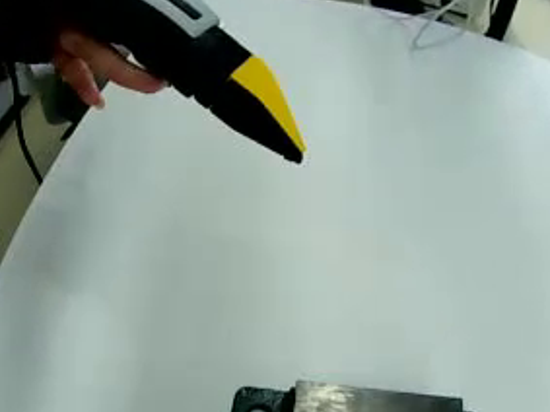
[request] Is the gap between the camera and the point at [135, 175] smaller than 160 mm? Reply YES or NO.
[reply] NO.
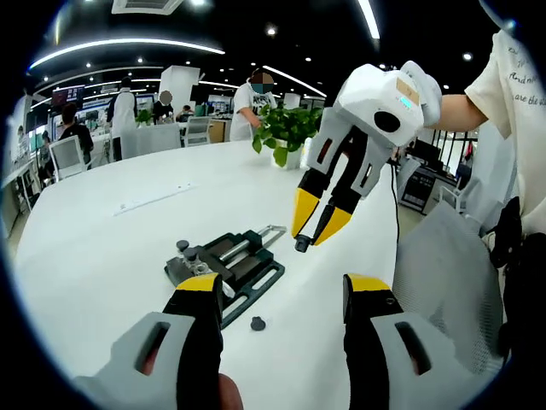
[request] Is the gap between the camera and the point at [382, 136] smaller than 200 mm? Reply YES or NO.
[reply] YES.
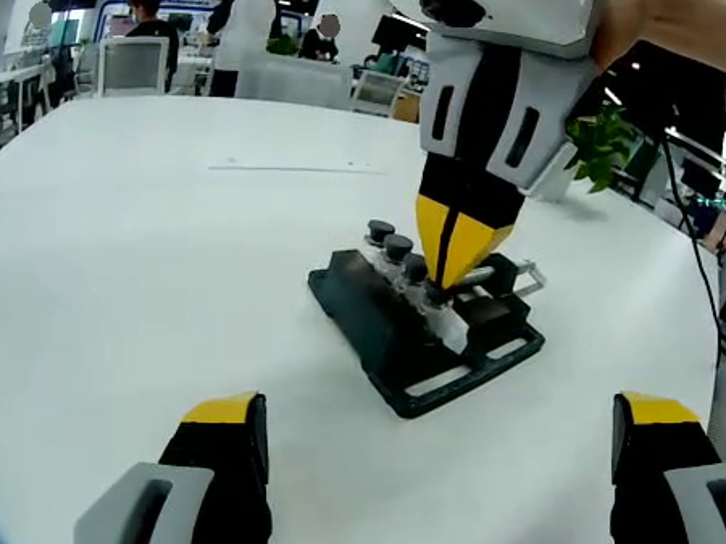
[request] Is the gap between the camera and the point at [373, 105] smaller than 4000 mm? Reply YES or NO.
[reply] YES.
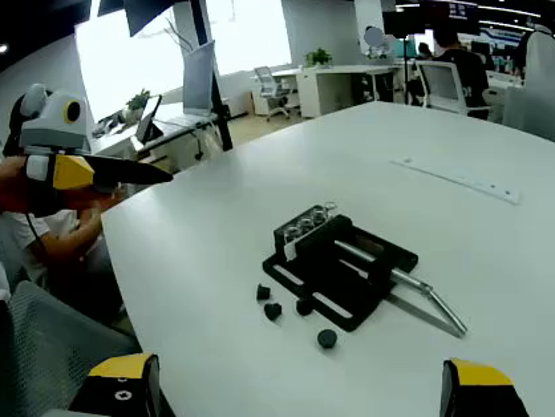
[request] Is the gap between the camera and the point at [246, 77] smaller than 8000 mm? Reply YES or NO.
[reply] YES.
